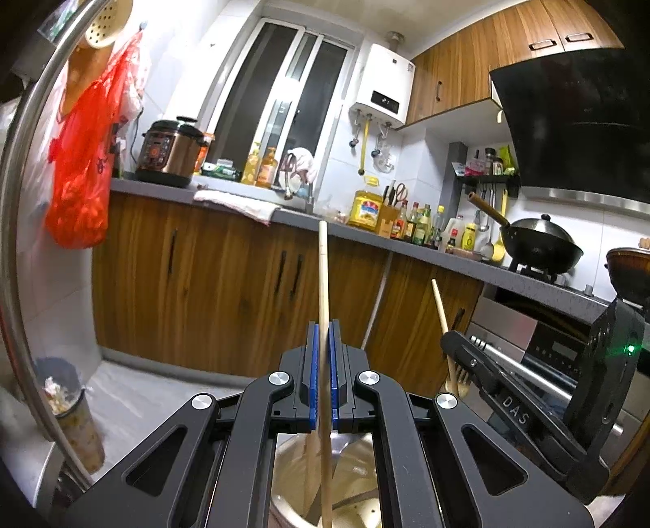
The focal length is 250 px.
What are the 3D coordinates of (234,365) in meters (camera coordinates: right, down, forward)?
(-0.377, 0.402, 0.934)

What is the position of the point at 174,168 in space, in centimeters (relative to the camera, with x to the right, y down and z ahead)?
(-59.8, -39.6, 80.6)

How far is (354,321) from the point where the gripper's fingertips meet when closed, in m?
0.945

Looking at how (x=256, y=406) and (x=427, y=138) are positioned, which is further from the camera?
(x=427, y=138)

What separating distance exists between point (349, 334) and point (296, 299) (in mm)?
295

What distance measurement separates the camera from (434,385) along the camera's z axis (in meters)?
0.659

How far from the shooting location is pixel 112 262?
0.682 metres

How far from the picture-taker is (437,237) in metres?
1.238

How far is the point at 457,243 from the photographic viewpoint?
1.216 m

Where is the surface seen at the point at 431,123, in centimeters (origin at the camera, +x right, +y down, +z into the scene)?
(62.0, -84.9, 119.0)

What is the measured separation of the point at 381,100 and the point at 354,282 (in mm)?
1121

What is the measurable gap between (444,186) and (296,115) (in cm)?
106.4

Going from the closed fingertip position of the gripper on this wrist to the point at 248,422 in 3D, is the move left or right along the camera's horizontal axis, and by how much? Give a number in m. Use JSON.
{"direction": "left", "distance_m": 0.020}

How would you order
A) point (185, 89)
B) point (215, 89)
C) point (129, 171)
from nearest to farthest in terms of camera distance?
1. point (129, 171)
2. point (185, 89)
3. point (215, 89)

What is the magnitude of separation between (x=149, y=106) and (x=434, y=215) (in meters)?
1.617

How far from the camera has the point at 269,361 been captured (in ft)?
3.203

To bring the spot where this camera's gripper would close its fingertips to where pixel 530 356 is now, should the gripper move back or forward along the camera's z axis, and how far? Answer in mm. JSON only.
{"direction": "forward", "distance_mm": 269}

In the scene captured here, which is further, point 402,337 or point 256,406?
point 402,337

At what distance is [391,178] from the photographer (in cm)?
152.4

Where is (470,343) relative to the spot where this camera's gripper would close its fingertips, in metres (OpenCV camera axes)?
(0.109, 0.022, 0.029)

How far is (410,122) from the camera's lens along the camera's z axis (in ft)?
4.240

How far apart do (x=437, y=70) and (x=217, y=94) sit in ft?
4.519

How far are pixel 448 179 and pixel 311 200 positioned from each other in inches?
34.00

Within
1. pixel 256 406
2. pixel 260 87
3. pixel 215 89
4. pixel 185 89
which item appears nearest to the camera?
pixel 256 406

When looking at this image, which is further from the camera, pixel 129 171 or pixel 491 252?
pixel 491 252

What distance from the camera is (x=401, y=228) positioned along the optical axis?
1286mm

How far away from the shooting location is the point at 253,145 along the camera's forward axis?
136.4 cm
